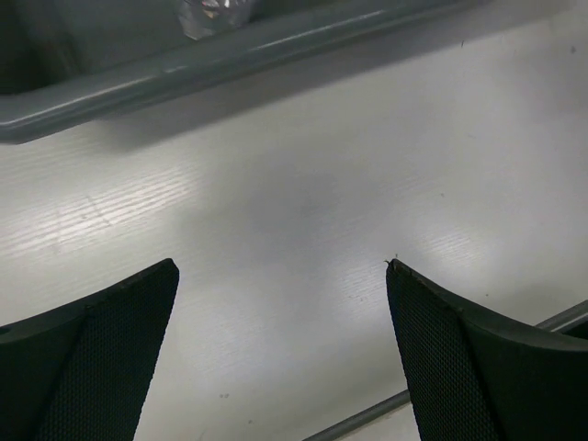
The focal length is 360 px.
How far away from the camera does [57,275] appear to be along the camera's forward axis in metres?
0.30

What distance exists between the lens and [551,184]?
1.328 feet

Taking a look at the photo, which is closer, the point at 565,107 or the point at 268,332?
the point at 268,332

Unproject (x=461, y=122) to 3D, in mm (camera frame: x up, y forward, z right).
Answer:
(104, 369, 172)

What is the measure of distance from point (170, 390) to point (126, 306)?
27.0cm

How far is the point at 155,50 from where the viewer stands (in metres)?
0.29

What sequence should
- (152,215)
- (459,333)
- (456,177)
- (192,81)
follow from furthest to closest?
(456,177)
(152,215)
(192,81)
(459,333)

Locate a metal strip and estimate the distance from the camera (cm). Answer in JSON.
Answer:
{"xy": [367, 418], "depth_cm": 38.0}

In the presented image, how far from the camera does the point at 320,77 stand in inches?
12.98

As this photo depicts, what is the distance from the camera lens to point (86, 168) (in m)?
0.29

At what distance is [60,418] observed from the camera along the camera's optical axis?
7.6 centimetres

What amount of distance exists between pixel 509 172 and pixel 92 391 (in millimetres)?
425

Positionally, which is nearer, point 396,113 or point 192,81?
point 192,81

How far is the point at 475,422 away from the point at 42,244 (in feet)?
1.07

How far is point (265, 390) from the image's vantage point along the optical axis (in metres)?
0.35

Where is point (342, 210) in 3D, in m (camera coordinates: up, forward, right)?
(0.013, 0.349, 0.046)

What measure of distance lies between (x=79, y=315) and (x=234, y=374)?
283 mm

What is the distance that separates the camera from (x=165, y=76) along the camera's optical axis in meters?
0.20
